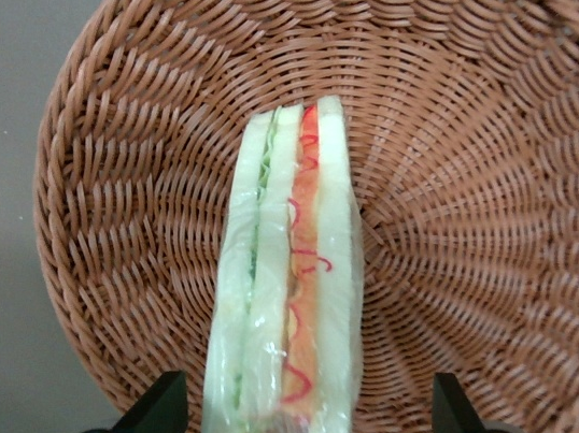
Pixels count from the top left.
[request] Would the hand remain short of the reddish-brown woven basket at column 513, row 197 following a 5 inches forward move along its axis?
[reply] no
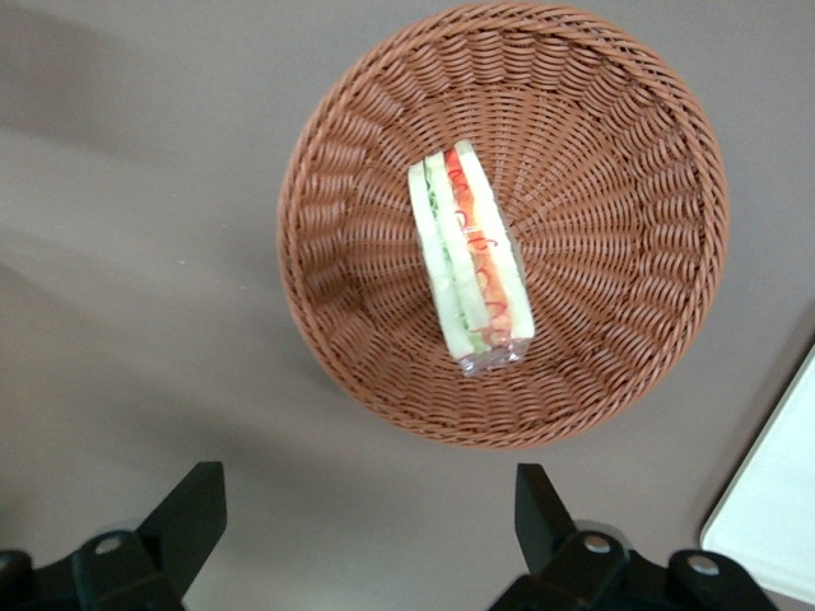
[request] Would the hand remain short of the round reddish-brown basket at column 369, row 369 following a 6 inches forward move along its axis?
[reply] yes
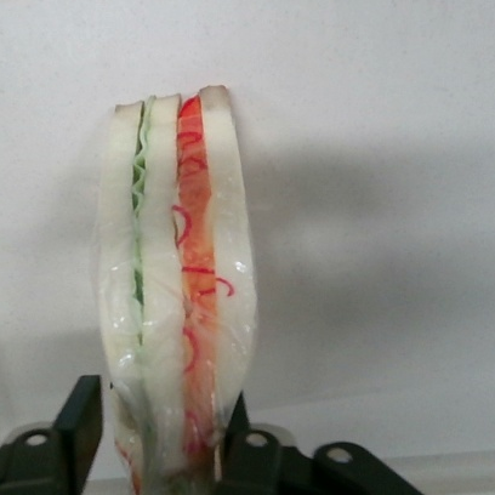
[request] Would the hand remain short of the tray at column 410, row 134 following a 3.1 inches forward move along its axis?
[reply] no
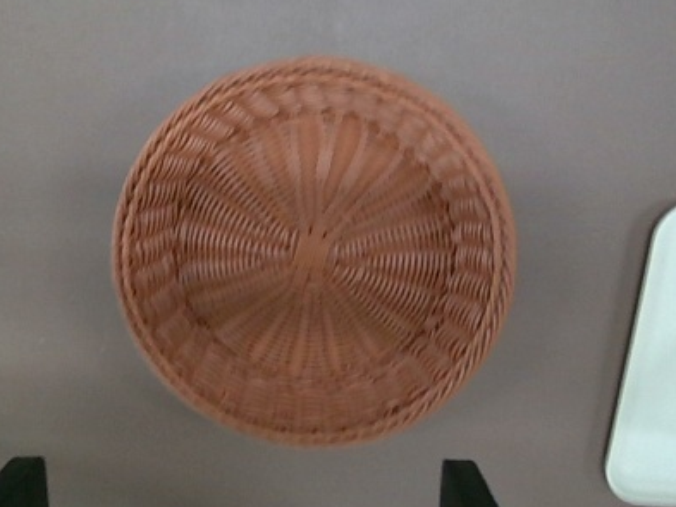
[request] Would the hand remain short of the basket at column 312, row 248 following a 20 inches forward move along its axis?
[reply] no
